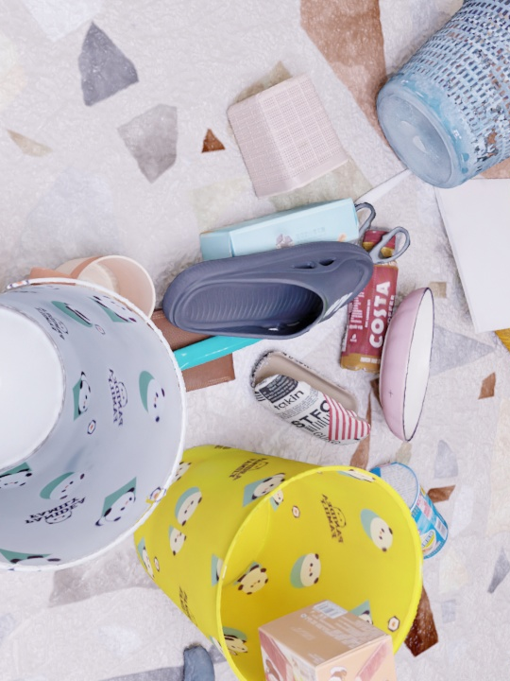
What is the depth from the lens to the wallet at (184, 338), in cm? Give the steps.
Opposite edges: (159, 309), (198, 390)
Actual size across the view ~ 10.1 cm
Size in pixels = sqrt((198 - 159)**2 + (390 - 309)**2) = 90 px
Focal length ~ 870 px
Depth = focal length * actual size / size in pixels = 870 * 10.1 / 90 = 97.6 cm
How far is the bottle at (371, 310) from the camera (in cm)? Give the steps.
Opposite edges: (385, 230), (356, 370)
Actual size across the view ~ 17.8 cm
Size in pixels = sqrt((385 - 356)**2 + (370 - 230)**2) = 143 px
Depth = focal length * actual size / size in pixels = 870 * 17.8 / 143 = 108.3 cm
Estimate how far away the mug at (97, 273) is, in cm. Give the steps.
Opposite edges: (32, 268), (155, 305)
Actual size across the view ~ 13.1 cm
Size in pixels = sqrt((155 - 32)**2 + (305 - 268)**2) = 128 px
Depth = focal length * actual size / size in pixels = 870 * 13.1 / 128 = 89.0 cm
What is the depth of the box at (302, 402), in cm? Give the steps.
Opposite edges: (253, 366), (367, 436)
Actual size across the view ~ 16.2 cm
Size in pixels = sqrt((367 - 253)**2 + (436 - 366)**2) = 134 px
Depth = focal length * actual size / size in pixels = 870 * 16.2 / 134 = 105.2 cm
